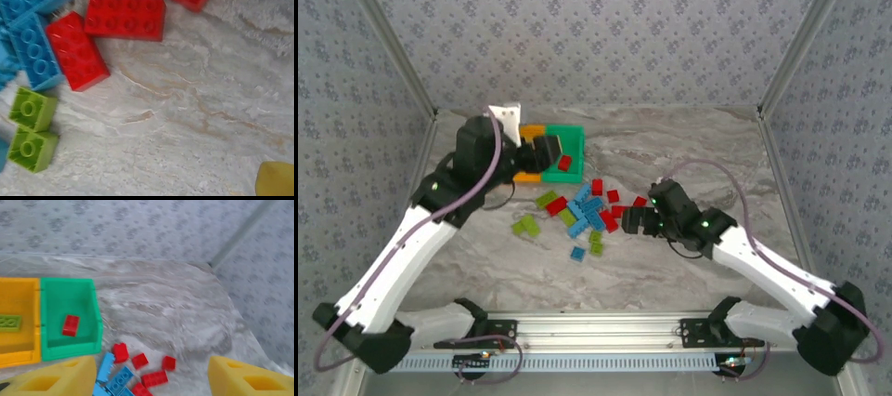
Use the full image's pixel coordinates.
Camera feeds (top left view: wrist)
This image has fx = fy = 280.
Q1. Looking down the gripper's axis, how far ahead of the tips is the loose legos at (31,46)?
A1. 166 millimeters

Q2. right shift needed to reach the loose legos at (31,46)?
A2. no

